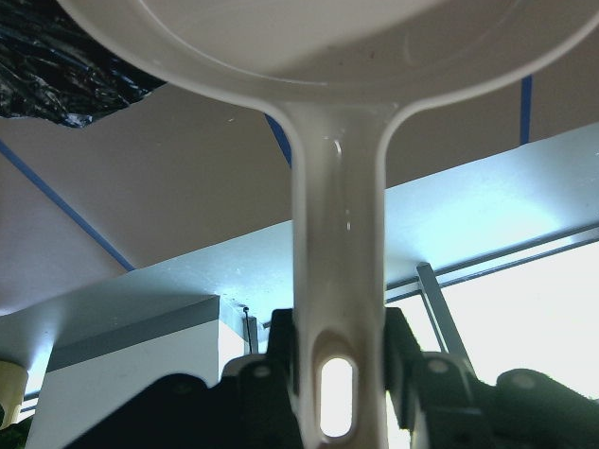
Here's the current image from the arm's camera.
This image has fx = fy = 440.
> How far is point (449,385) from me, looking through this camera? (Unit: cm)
10.2 cm.
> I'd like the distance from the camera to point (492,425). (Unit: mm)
96 mm.
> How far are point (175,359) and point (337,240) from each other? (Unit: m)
1.575 m.
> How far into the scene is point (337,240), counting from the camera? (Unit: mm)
149 mm.
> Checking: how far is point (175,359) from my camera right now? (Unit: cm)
158.1 cm.
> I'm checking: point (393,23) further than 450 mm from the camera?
No.
